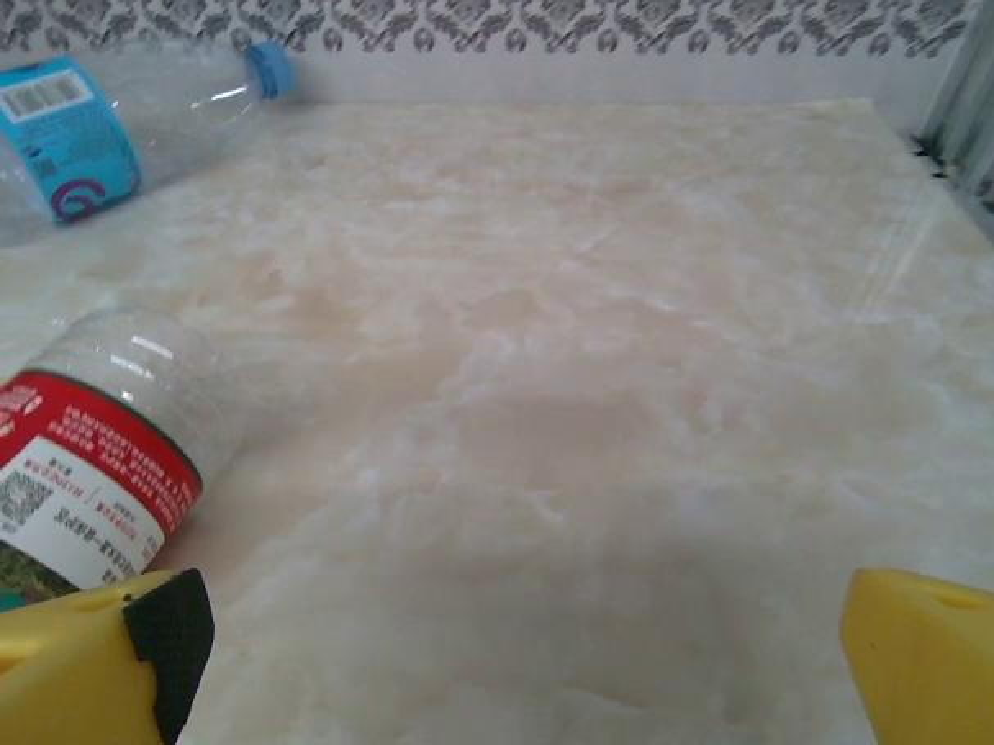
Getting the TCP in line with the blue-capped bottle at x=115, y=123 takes 20.5 centimetres left and 4.0 centimetres up.
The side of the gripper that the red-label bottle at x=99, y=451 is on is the left.
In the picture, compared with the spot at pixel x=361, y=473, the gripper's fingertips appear lower.
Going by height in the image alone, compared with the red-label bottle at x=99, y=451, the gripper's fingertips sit lower.
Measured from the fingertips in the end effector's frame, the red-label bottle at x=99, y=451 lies 11.2 centimetres left, 2.3 centimetres down and 7.3 centimetres forward.
